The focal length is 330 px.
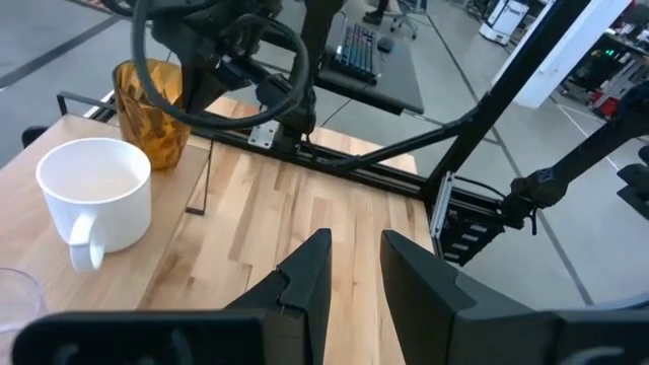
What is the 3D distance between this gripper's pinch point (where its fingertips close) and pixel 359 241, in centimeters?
56.2

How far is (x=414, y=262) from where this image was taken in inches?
3.14

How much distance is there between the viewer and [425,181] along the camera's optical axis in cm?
80.0

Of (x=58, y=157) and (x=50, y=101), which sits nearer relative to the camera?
(x=58, y=157)

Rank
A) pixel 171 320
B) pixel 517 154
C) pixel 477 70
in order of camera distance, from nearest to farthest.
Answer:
pixel 171 320 < pixel 517 154 < pixel 477 70

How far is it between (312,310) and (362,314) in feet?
1.714

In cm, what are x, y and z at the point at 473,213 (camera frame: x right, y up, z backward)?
(36.3, -6.9, -81.5)

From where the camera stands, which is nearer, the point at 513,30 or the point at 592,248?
the point at 592,248

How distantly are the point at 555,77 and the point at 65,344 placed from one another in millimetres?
4421

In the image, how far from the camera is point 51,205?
276 millimetres

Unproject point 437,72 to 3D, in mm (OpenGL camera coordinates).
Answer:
(1164, 1195, -3452)

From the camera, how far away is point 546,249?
6.939 ft

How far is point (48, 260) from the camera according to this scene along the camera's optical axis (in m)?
0.311

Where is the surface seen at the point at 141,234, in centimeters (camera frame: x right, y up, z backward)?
(-20.1, -5.3, -35.4)

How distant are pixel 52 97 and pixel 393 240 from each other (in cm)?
236.4

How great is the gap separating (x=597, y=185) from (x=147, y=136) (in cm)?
389.8

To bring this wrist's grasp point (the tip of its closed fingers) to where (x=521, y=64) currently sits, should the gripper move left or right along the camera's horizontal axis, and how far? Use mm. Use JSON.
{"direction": "right", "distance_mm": 318}

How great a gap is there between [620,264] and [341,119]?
217.0cm

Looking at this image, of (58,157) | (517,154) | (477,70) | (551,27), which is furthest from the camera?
(477,70)

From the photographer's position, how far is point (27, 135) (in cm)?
54.9

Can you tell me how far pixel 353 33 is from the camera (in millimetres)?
1220

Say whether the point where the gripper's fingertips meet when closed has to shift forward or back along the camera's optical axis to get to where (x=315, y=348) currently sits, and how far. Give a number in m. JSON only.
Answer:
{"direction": "back", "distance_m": 0.038}

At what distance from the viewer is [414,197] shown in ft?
2.655

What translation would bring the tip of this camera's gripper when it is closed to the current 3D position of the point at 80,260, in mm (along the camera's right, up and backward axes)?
(-225, -46, -173)

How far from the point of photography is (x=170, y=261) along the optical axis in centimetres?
50.4

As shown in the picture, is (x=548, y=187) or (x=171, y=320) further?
(x=548, y=187)

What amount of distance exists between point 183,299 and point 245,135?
0.392m
